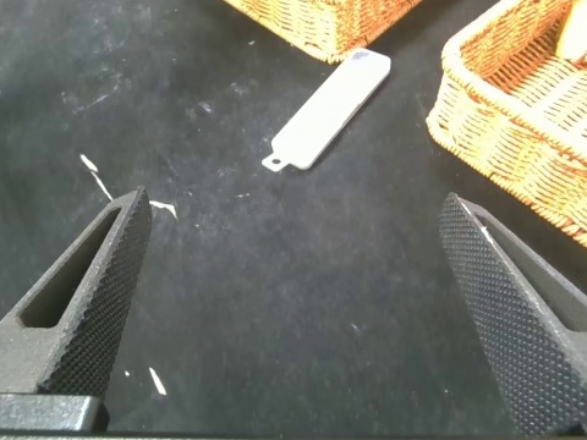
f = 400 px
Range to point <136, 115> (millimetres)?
372 mm

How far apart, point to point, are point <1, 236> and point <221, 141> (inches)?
8.3 in

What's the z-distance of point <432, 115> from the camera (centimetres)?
31.7 cm

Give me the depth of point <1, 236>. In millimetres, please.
327 mm

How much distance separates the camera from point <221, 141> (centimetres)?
34.3 cm

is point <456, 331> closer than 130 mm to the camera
No

